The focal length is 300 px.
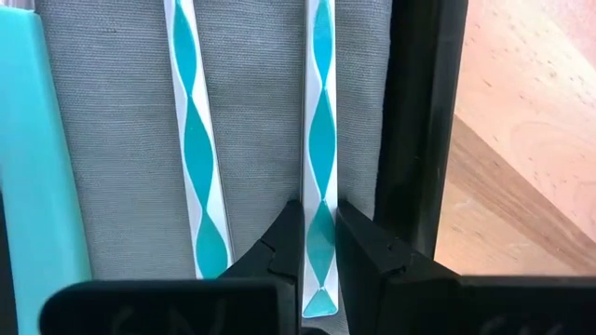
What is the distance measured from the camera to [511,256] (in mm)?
138

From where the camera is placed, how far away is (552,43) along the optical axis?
0.355 feet

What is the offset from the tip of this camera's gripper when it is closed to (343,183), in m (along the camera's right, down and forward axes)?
(0.006, -0.012, 0.001)

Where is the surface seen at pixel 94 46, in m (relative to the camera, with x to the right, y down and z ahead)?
(-0.061, -0.037, 0.091)

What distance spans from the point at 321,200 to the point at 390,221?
0.029 metres

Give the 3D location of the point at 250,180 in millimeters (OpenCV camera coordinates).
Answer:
(-17, 5, 109)

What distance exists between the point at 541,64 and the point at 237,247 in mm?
132

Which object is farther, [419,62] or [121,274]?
[121,274]

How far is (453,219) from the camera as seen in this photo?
12.9 centimetres

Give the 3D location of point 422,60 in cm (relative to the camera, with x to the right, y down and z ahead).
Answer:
(3.7, -3.1, 8.8)

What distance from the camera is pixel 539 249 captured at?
0.138 m

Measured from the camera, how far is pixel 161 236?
0.372 feet

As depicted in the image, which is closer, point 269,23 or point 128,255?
point 269,23

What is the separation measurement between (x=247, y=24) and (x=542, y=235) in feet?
0.503

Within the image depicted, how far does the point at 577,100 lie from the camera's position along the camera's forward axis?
0.381ft

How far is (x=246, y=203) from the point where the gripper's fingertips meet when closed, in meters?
0.029

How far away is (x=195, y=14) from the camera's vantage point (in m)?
0.089

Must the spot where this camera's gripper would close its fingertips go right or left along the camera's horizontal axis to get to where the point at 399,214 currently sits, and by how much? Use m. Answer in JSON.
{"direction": "right", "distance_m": 0.026}

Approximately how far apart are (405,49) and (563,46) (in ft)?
0.222

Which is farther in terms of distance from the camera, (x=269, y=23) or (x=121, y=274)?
(x=121, y=274)

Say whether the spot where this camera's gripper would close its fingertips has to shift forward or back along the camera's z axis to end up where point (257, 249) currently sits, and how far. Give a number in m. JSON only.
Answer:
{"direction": "back", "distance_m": 0.039}

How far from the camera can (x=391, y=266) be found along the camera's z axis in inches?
2.43

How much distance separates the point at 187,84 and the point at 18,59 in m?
0.046

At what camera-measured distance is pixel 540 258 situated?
0.140m

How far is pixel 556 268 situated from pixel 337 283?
0.375ft
